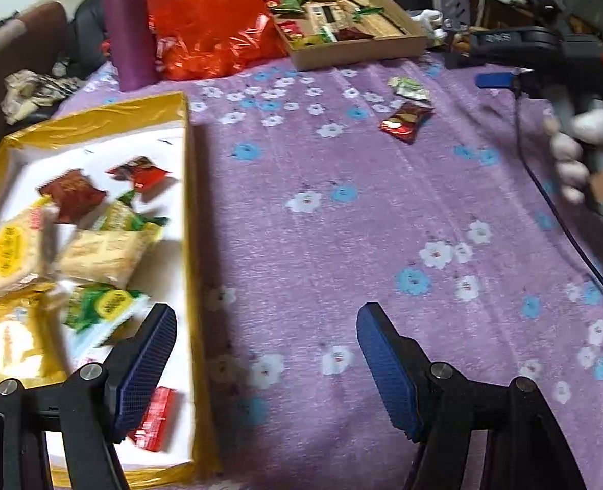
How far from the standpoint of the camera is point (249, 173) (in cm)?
25.6

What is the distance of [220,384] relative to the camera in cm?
15.7

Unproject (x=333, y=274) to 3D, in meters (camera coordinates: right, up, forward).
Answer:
(0.020, -0.019, 0.202)

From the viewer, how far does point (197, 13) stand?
0.314 meters

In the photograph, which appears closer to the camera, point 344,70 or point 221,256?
point 221,256

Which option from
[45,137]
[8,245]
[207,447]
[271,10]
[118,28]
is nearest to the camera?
[207,447]

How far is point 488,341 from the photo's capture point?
0.172 metres

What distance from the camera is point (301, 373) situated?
0.533ft

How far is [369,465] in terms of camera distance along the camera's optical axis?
13.1 cm

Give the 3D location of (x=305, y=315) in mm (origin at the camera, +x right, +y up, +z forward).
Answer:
(3, -42, 185)

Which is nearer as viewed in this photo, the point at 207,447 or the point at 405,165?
the point at 207,447

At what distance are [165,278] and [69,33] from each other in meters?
1.723

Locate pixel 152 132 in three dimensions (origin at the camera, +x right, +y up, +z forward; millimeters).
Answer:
(-153, 116, 286)

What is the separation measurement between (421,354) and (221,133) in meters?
0.276

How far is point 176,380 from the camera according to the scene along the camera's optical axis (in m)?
0.152

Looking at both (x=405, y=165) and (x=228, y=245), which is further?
(x=405, y=165)

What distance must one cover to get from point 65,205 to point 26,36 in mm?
1511

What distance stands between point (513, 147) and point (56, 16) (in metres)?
1.995

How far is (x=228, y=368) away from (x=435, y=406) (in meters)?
0.124

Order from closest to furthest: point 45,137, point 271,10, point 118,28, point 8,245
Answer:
point 8,245 → point 45,137 → point 118,28 → point 271,10

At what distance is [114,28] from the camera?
28.3cm

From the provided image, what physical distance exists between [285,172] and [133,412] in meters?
0.221

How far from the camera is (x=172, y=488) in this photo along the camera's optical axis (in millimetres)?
115
